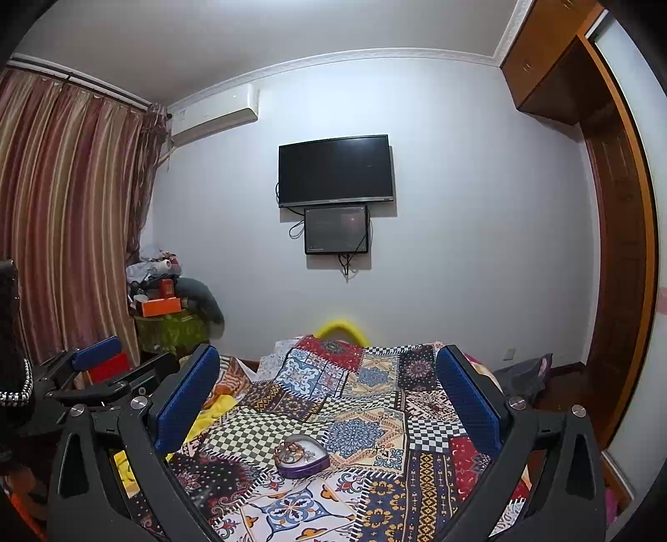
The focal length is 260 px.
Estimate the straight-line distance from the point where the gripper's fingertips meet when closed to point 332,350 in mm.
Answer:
886

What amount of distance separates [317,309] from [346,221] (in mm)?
607

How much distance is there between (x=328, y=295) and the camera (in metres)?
1.676

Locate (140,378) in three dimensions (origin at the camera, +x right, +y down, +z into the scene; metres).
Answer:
(-0.109, 0.061, 0.115)

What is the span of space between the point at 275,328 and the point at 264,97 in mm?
1791

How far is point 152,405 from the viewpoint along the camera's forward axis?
0.067 meters

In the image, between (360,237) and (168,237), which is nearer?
(360,237)

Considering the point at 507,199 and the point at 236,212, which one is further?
the point at 236,212

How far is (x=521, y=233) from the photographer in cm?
133.4

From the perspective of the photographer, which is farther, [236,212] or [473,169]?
[236,212]

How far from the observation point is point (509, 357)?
4.676 feet

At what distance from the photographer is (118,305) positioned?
144.0cm

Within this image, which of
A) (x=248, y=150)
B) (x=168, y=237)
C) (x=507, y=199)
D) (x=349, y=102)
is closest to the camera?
(x=507, y=199)

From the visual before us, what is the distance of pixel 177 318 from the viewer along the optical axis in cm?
154.0

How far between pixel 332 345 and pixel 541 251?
5.109 ft

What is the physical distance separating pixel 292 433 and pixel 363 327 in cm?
119.1

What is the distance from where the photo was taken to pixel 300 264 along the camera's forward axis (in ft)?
5.569

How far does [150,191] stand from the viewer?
1897 millimetres

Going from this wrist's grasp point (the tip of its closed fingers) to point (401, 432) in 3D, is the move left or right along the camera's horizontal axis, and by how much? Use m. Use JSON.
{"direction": "right", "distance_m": 0.154}

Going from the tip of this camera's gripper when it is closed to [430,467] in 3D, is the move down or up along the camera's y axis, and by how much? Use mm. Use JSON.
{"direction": "down", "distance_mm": 307}

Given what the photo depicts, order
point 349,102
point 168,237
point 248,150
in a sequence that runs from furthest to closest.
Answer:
point 168,237 → point 248,150 → point 349,102

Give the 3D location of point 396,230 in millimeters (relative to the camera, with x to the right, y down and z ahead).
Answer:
(439, -280, 1537)

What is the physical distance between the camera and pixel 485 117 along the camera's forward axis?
129.8cm

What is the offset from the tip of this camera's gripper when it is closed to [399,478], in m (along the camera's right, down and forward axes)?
(0.124, 0.303, 0.188)

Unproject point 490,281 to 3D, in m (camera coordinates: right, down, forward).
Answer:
(1.070, 0.036, 1.422)

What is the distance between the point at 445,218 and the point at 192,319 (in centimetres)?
184.9

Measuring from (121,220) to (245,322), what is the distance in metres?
1.327
